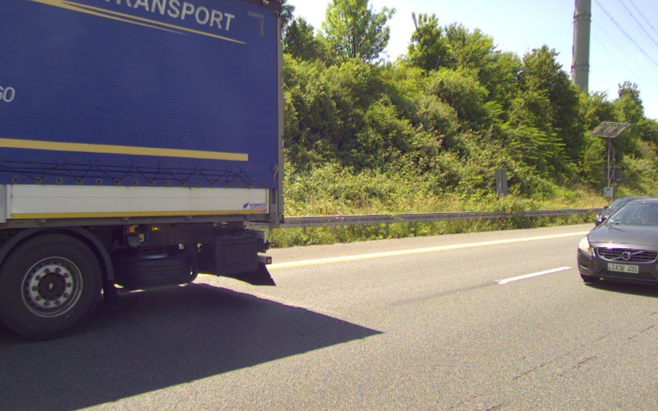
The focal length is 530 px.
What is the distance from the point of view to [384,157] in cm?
2578

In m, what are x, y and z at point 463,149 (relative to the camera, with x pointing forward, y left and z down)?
(31.46, -7.72, -3.11)

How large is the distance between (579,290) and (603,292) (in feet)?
1.10

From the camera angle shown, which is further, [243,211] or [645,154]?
[645,154]

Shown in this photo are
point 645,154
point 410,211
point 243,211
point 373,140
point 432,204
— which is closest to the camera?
point 243,211

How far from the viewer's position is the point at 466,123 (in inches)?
1358

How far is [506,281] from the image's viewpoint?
9.39 m

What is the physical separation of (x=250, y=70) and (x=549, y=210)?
24.8 metres

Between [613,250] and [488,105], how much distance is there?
2756cm

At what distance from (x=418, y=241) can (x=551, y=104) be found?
97.1 ft

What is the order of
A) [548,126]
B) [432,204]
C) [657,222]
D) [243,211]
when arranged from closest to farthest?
[243,211] < [657,222] < [432,204] < [548,126]

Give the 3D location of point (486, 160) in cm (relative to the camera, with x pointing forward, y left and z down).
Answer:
(3092, -885, -244)

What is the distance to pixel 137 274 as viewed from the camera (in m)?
6.28

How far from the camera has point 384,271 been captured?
10231 mm

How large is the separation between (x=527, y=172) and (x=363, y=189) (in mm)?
17586

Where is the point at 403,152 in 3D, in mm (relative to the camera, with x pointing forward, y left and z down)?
(27414, -3731, -2593)

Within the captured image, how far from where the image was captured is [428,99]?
3198 cm

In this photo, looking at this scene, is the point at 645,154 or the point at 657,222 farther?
the point at 645,154

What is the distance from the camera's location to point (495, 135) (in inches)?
1382

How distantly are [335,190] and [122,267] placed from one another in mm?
15594

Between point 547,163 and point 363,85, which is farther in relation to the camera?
point 547,163

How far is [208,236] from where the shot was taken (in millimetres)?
7017

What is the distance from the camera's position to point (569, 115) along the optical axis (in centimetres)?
4612
